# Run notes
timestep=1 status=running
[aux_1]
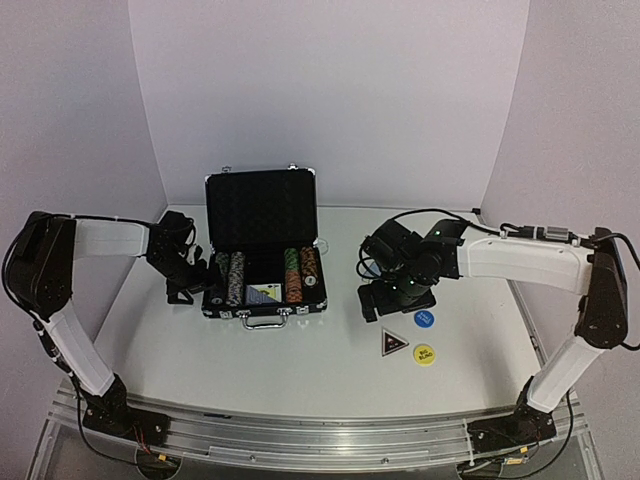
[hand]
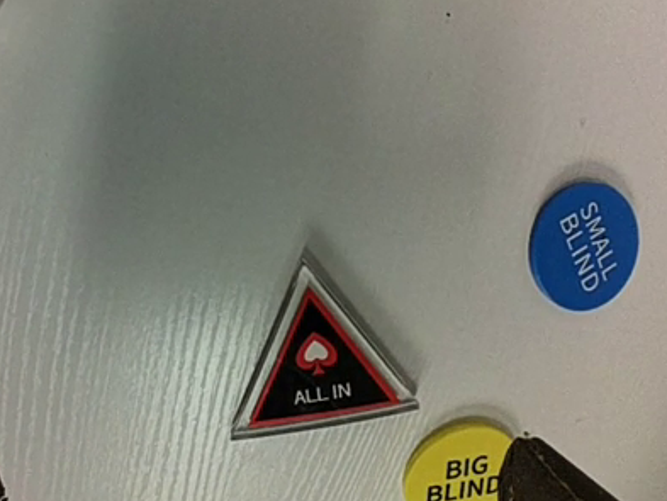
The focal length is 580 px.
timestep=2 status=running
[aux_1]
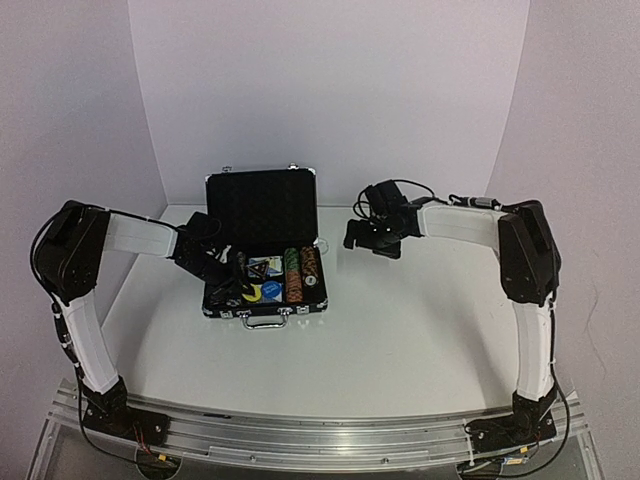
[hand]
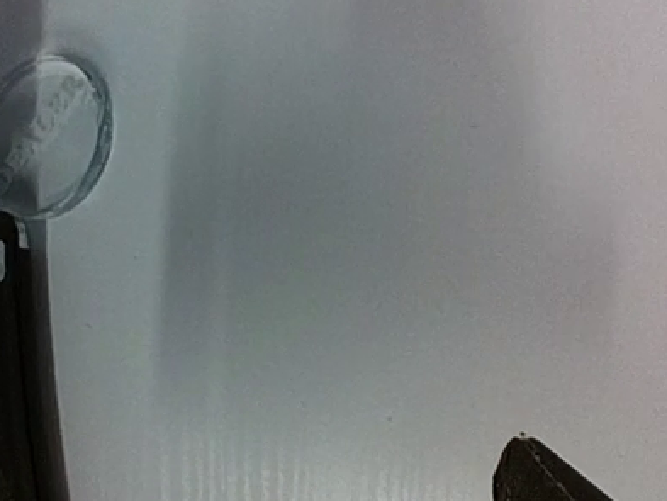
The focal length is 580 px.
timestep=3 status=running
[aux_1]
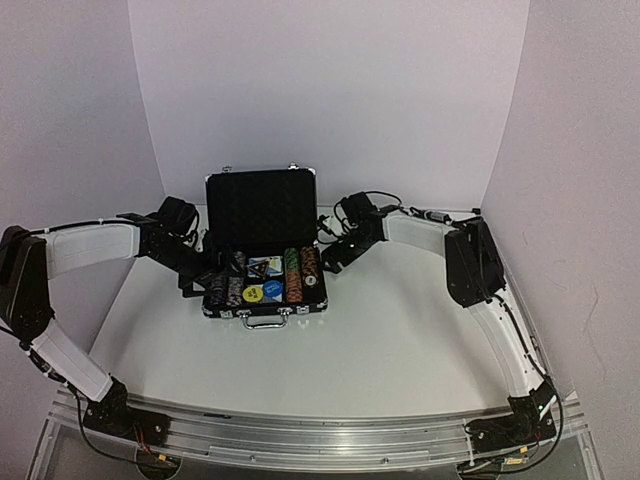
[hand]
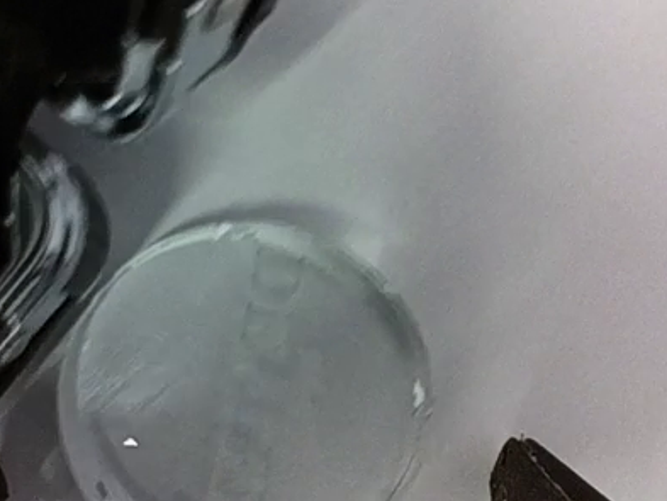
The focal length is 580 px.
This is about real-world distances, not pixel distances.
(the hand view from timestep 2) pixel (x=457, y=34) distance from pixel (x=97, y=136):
132 mm
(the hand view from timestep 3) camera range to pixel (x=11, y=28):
57 mm
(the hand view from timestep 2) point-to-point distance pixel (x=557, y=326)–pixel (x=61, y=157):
182 mm
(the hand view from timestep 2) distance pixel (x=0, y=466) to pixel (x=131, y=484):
48 mm
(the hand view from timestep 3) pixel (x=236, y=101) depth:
103 mm
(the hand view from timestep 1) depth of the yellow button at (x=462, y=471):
224 mm
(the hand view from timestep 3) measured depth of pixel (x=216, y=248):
102 mm
